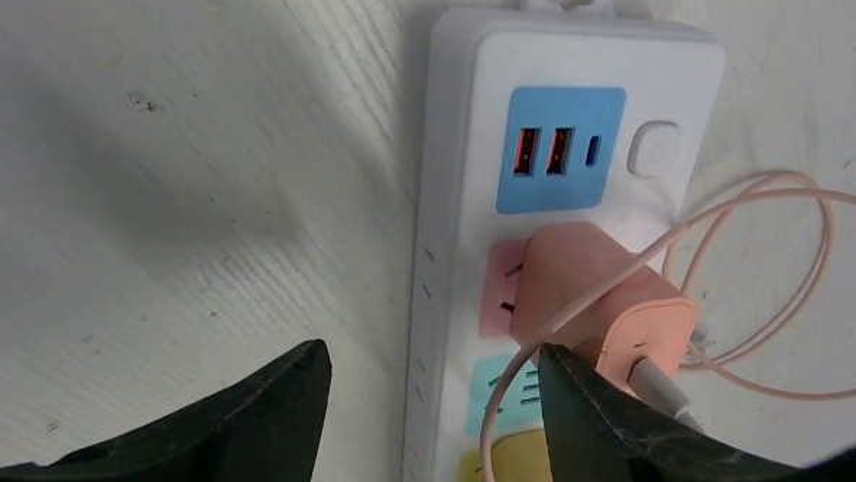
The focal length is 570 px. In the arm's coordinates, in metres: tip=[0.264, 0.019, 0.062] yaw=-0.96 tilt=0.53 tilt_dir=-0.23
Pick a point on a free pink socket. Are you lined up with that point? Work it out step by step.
Free pink socket: pixel (506, 256)
Going straight down, the gripper lands at: (377, 273)
Error right in the picture ~ 0.028 m
Error up in the picture ~ 0.017 m
Picture right, in the arm's axes = (cos(yaw), sin(yaw)) = (cos(-0.96), sin(-0.96)) = (0.574, -0.819)
Picture up, in the arm's axes = (-sin(yaw), cos(yaw)) = (0.819, 0.574)
Move = error right * picture right + error up * picture up = 0.028 * (0.574, -0.819) + 0.017 * (0.819, 0.574) = (0.030, -0.013) m
Target = tip + move = (0.264, 0.019) + (0.030, -0.013) = (0.294, 0.006) m
Length of the move = sqrt(0.030**2 + (-0.013)**2) = 0.033 m
Lined up (within 0.02 m)? 0.033 >= 0.02, so no
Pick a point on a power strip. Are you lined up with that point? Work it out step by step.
Power strip: pixel (567, 116)
Going straight down, the gripper lands at: (377, 273)
Error right in the picture ~ 0.042 m
Error up in the picture ~ 0.055 m
Picture right, in the arm's axes = (cos(yaw), sin(yaw)) = (cos(-0.96), sin(-0.96)) = (0.574, -0.819)
Picture up, in the arm's axes = (-sin(yaw), cos(yaw)) = (0.819, 0.574)
Move = error right * picture right + error up * picture up = 0.042 * (0.574, -0.819) + 0.055 * (0.819, 0.574) = (0.069, -0.003) m
Target = tip + move = (0.264, 0.019) + (0.069, -0.003) = (0.333, 0.016) m
Length of the move = sqrt(0.069**2 + (-0.003)**2) = 0.069 m
Lined up (within 0.02 m)? 0.069 >= 0.02, so no
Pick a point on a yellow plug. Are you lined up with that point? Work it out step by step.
Yellow plug: pixel (518, 456)
Going straight down, the gripper lands at: (377, 273)
Error right in the picture ~ 0.034 m
Error up in the picture ~ -0.060 m
Picture right, in the arm's axes = (cos(yaw), sin(yaw)) = (cos(-0.96), sin(-0.96)) = (0.574, -0.819)
Picture up, in the arm's axes = (-sin(yaw), cos(yaw)) = (0.819, 0.574)
Move = error right * picture right + error up * picture up = 0.034 * (0.574, -0.819) + (-0.060) * (0.819, 0.574) = (-0.030, -0.062) m
Target = tip + move = (0.264, 0.019) + (-0.030, -0.062) = (0.234, -0.043) m
Length of the move = sqrt((-0.030)**2 + (-0.062)**2) = 0.069 m
Lined up (within 0.02 m)? 0.069 >= 0.02, so no
